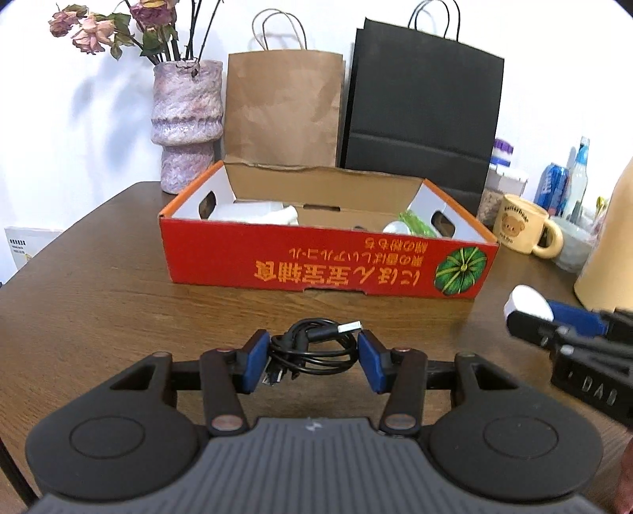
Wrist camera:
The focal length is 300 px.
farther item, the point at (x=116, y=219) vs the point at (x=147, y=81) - The point at (x=147, y=81).
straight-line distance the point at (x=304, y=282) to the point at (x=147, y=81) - 56.4 cm.
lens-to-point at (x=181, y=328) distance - 22.1 cm.
